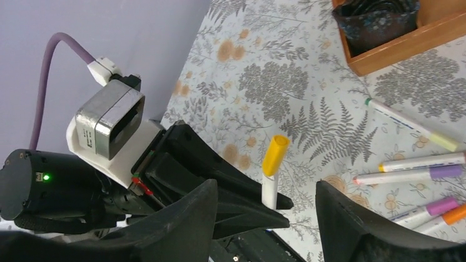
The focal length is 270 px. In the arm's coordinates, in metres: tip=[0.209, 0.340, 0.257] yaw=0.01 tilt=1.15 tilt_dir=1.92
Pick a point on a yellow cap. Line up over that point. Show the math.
Yellow cap: pixel (277, 150)
Where the gripper would land: (384, 191)
Offset right in the image: about -0.009 m
Offset up in the image: about 0.023 m
Image right, in the arm's axes = (cos(yaw), sin(yaw)) = (cos(0.01), sin(0.01)) = (1.000, 0.010)
Image up, in the arm's axes = (-sin(yaw), cos(yaw)) = (-0.010, 1.000)
Move = offset right * image right + offset up * image up = -0.009 * (1.000, 0.010) + 0.023 * (-0.010, 1.000) = (-0.009, 0.023) m
Goal = tip + move = (0.209, 0.340) + (-0.009, 0.023) = (0.200, 0.363) m
Length of the move = sqrt((-0.009)^2 + 0.023^2) = 0.025 m
Lined up before moving (within 0.02 m)? 0.025 >= 0.02, so no
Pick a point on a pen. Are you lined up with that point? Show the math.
Pen: pixel (445, 141)
Where the gripper would land: (384, 191)
Offset right in the image: about 0.073 m
Offset up in the image: about 0.055 m
Image right, in the arm's axes = (cos(yaw), sin(yaw)) = (cos(0.01), sin(0.01)) = (1.000, 0.010)
Image up, in the arm's axes = (-sin(yaw), cos(yaw)) = (-0.010, 1.000)
Move = offset right * image right + offset up * image up = 0.073 * (1.000, 0.010) + 0.055 * (-0.010, 1.000) = (0.072, 0.056) m
Goal = tip + move = (0.209, 0.340) + (0.072, 0.056) = (0.281, 0.396) m
Length of the move = sqrt(0.072^2 + 0.056^2) = 0.091 m
Lined up (within 0.02 m)? 0.091 >= 0.02, so no
